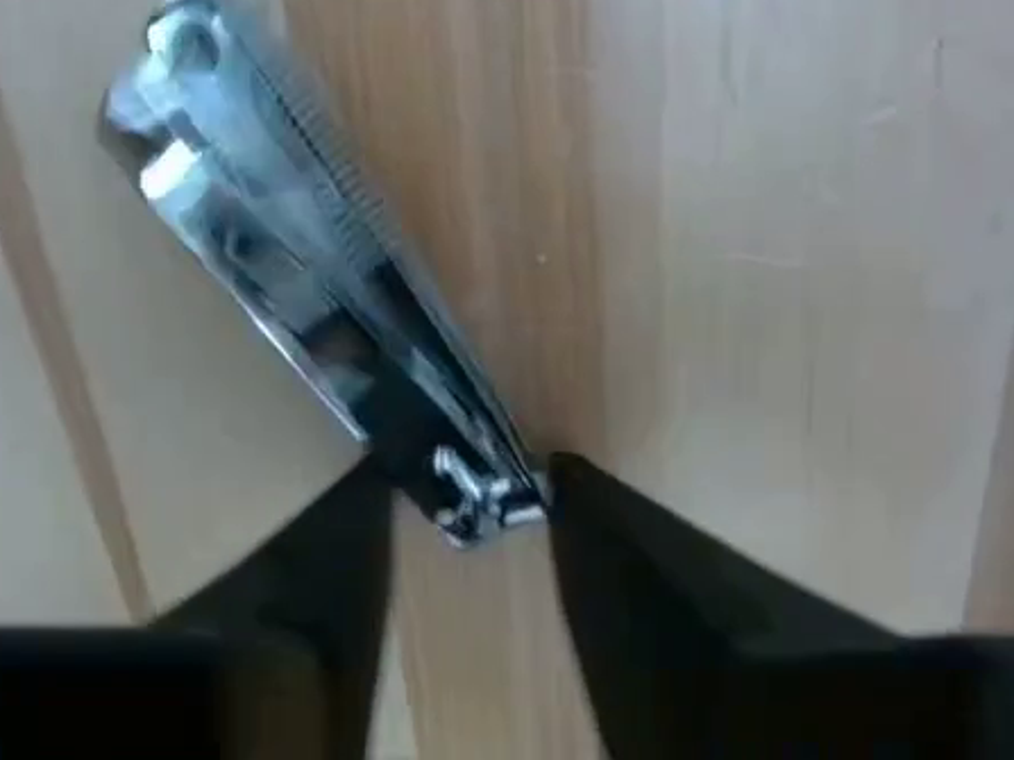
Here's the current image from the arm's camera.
longest side of the silvery metal nail clipper seen at 248,178:
3 in
